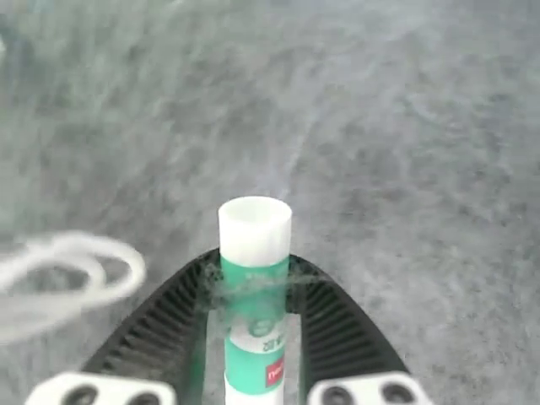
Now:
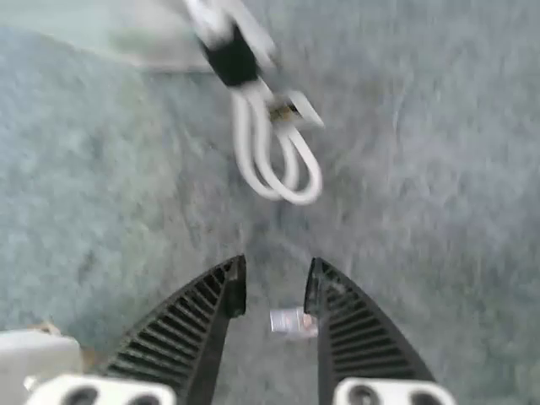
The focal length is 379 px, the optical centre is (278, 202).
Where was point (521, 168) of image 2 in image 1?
[460, 274]
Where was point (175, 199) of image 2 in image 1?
out of view
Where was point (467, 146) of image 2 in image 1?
[390, 240]
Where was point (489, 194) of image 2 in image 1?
[414, 312]
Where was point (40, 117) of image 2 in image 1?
out of view
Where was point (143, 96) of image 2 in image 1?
out of view
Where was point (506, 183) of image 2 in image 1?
[438, 296]
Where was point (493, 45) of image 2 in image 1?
[448, 61]
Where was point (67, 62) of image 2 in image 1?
out of view
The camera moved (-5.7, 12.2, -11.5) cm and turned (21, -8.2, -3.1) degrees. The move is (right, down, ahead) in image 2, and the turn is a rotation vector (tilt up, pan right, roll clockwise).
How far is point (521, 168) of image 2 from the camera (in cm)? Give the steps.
Match in image 1: (460, 274)
Lens distortion: small
With the camera's turn undone = (460, 274) rotated by (-21, 8.2, 3.1) degrees = (563, 468)
Disparity in y = 468 - 168 = 300 px
Pixels from centre = 468 - 202 = 266 px
Depth = (focal length × move down - pixels from centre × move ahead) / disparity = (379 × 12.2 - 266 × (-11.5)) / 300 = (4623.8 - (-3059)) / 300 = 7682.8 / 300 = 25.6 cm
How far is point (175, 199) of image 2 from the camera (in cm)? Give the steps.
Match in image 1: out of view, so can't triangulate
Estimated depth ≈ 29.3 cm
